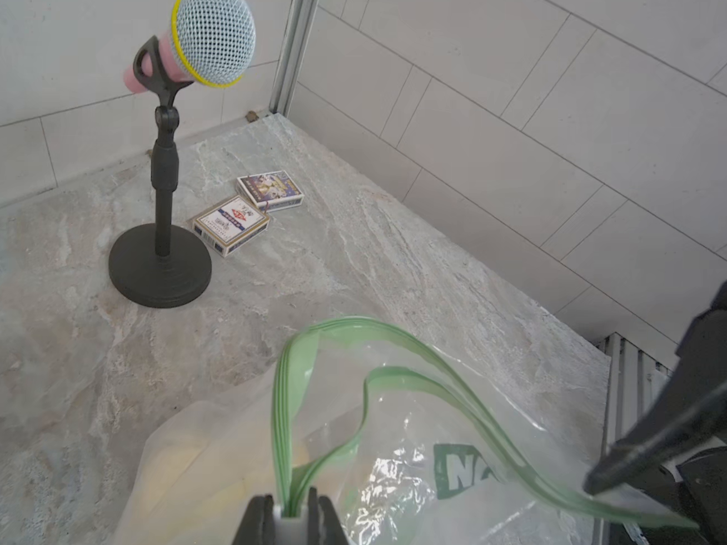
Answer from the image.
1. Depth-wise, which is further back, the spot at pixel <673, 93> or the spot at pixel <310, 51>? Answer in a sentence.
The spot at pixel <310, 51>, it's more distant.
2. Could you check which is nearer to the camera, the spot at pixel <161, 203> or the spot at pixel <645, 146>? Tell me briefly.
The spot at pixel <161, 203>.
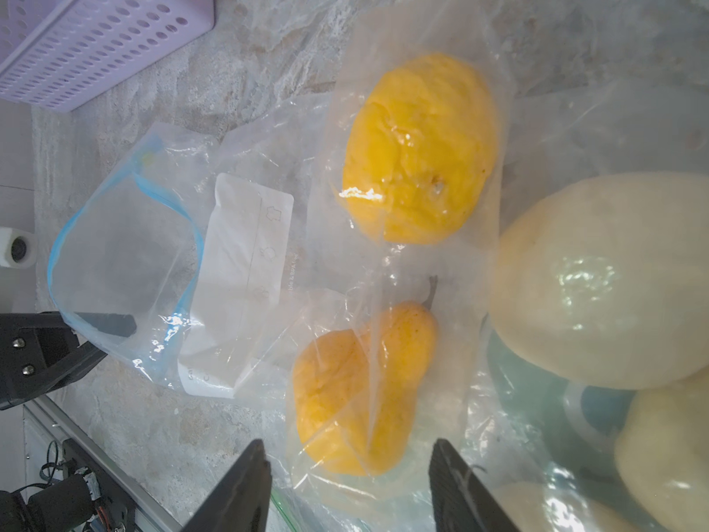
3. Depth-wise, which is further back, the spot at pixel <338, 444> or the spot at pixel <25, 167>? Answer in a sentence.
The spot at pixel <25, 167>, it's more distant.
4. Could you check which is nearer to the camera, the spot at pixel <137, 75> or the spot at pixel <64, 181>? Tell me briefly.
The spot at pixel <137, 75>.
